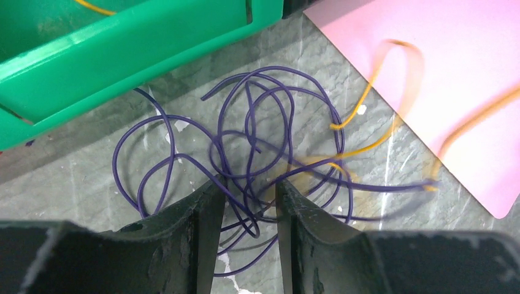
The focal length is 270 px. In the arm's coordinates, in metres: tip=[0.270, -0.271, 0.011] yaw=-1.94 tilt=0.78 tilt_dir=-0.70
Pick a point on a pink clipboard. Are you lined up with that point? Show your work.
Pink clipboard: at (463, 32)
Spot straight below the gripper: (245, 176)
Gap right in the picture ≈ 0.156 m
Gap up in the picture ≈ 0.095 m
Picture right, in the arm's axes = (cos(yaw), sin(yaw)) = (cos(-1.94), sin(-1.94)) = (-0.361, -0.933)
Picture up, in the arm's axes = (-sin(yaw), cos(yaw)) = (0.933, -0.361)
Move = gap right × picture right + gap up × picture up = 0.156 × (-0.361, -0.933) + 0.095 × (0.933, -0.361) = (0.032, -0.180) m
New position = tip + move = (0.270, -0.271) + (0.032, -0.180) = (0.302, -0.451) m
Distance to move = √(0.032² + (-0.180)²) = 0.183 m
Lined up (within 0.02 m)? 0.183 ≥ 0.02, so no
